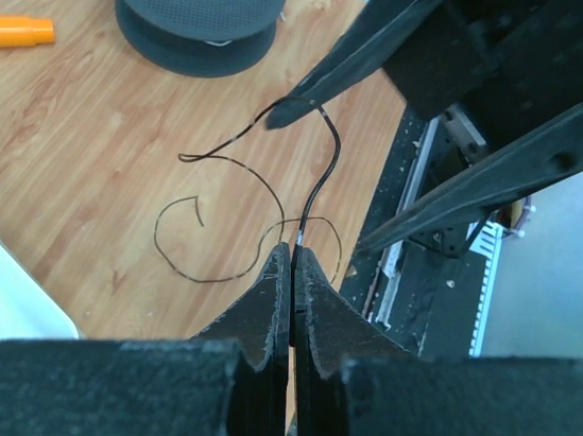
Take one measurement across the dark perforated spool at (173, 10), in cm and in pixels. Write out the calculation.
Real size ≈ 19.7 cm
Edge pixels: (116, 10), (280, 10)
Size in pixels = 280 - 116 = 164 px
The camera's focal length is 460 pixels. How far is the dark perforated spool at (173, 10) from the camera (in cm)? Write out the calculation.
Distance from the camera = focal length × real size / size in pixels = 460 × 19.7 / 164 = 55.3 cm
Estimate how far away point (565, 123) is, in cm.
15.9
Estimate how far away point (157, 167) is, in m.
0.484
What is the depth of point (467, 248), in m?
0.522
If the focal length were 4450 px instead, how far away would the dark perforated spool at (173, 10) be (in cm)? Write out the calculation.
Distance from the camera = focal length × real size / size in pixels = 4450 × 19.7 / 164 = 534.5 cm
